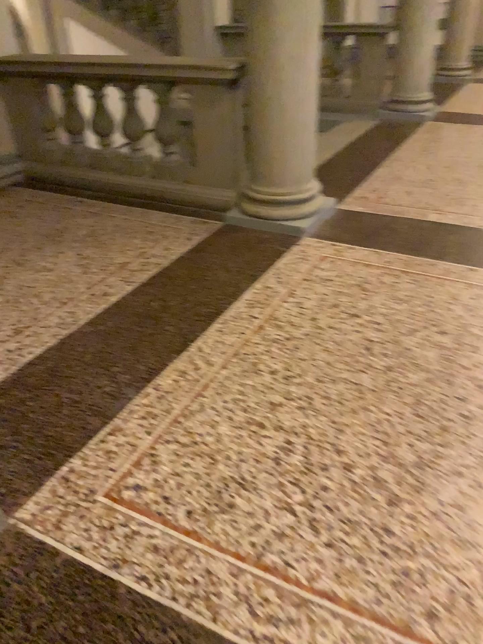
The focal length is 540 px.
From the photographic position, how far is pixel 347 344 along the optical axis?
2.17m

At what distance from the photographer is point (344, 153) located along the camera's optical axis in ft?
15.3

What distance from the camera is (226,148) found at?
329 cm

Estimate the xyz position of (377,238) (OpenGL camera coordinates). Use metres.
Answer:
(0.78, 0.43, -3.07)

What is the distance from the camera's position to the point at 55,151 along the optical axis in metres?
4.06

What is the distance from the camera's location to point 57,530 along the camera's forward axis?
1.46 meters

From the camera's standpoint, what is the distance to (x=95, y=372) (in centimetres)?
207

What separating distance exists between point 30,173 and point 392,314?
10.3ft

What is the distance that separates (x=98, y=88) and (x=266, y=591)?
11.2 ft

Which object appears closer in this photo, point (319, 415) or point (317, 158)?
point (319, 415)

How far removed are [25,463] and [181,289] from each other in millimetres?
1184

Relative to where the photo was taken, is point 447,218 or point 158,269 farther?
point 447,218

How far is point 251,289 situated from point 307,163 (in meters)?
0.90

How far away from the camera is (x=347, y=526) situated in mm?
1439

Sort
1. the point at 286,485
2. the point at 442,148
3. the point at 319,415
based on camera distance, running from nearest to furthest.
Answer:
the point at 286,485
the point at 319,415
the point at 442,148

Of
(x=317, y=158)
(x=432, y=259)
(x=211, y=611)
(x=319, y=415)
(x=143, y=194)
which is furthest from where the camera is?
(x=317, y=158)

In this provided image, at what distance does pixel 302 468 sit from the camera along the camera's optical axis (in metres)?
1.62

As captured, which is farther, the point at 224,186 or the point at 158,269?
the point at 224,186

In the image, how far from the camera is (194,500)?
1.53m

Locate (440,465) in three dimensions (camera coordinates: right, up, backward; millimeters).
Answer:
(601, -452, -1614)

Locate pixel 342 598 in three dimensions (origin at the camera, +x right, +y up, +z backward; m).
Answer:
(0.24, -0.67, -1.27)

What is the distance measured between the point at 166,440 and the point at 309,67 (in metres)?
2.06

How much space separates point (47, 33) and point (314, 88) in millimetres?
2226
